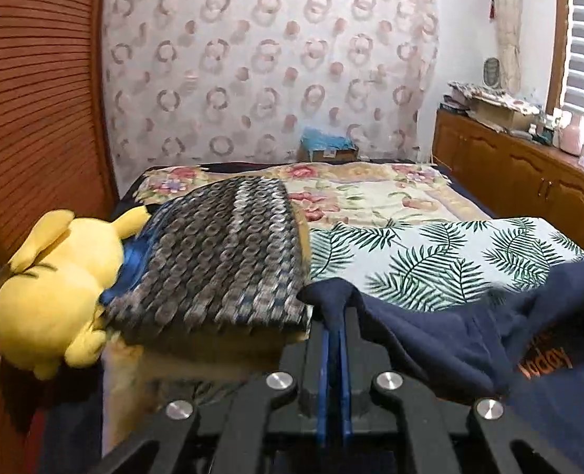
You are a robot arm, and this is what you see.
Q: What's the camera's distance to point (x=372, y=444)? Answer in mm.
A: 64 millimetres
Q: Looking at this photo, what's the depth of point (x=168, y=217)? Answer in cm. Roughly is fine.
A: 37 centimetres
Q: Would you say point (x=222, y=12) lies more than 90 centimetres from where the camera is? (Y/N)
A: Y
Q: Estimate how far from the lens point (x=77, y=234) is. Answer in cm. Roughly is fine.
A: 58 centimetres
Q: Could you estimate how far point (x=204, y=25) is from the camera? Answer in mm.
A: 1626 millimetres
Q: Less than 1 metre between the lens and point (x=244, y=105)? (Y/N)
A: N
